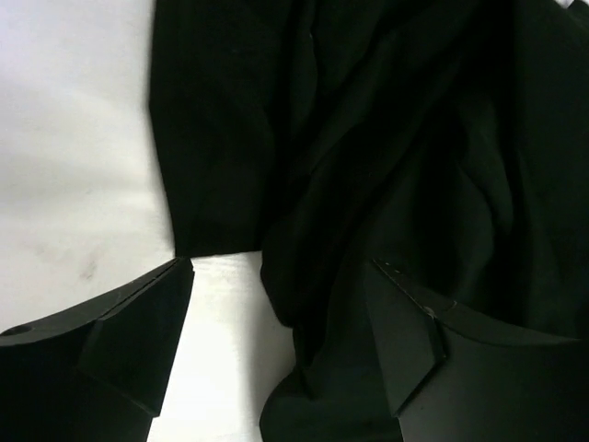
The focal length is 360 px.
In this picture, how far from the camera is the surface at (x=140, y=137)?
Depth: 0.167 m.
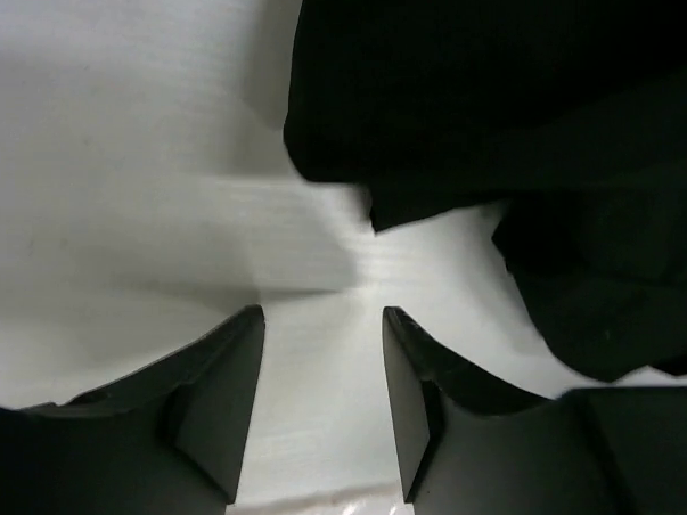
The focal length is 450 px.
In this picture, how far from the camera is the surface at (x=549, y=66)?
Depth: 0.119 m.
